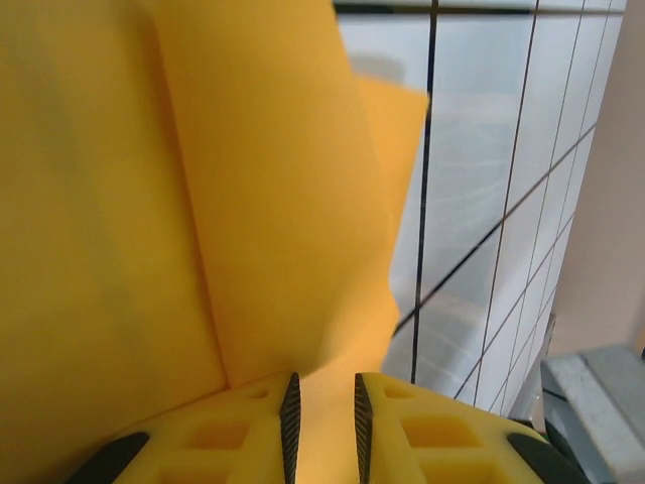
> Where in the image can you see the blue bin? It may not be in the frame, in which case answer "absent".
absent
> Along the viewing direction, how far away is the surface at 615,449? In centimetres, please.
8.9 centimeters
